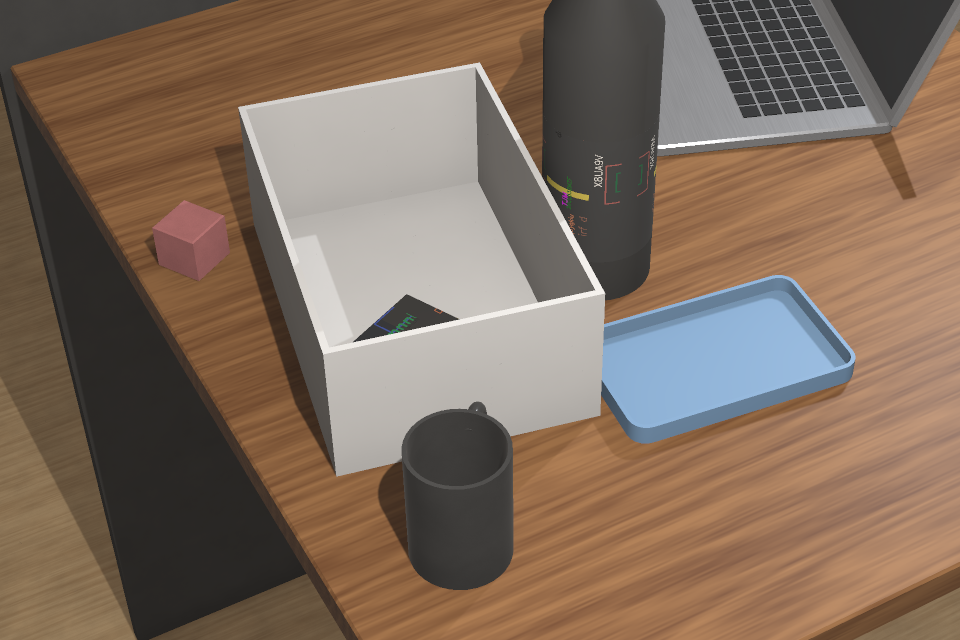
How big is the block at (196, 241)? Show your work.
True size ≈ 6.5 cm
Edge pixels: (155, 225), (227, 254)
Size in the image = sqrt((227 - 155)^2 + (254 - 225)^2) = 78 px
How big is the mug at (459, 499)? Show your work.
True size ≈ 12.1 cm
Edge pixels: (455, 409), (464, 589)
Size in the image = sqrt((464 - 455)^2 + (589 - 409)^2) = 180 px
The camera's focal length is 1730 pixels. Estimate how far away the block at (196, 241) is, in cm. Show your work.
Depth = focal length * true size / size in the image = 1730 * 6.5 / 78 = 144.2 cm
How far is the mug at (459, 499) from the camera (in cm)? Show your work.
Depth = focal length * true size / size in the image = 1730 * 12.1 / 180 = 116.3 cm
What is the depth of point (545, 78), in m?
1.269
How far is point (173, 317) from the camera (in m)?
1.366
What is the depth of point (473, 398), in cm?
122.6
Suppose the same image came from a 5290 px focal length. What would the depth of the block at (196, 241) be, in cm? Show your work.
Depth = focal length * true size / size in the image = 5290 * 6.5 / 78 = 440.8 cm
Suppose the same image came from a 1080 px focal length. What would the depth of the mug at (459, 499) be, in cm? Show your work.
Depth = focal length * true size / size in the image = 1080 * 12.1 / 180 = 72.6 cm
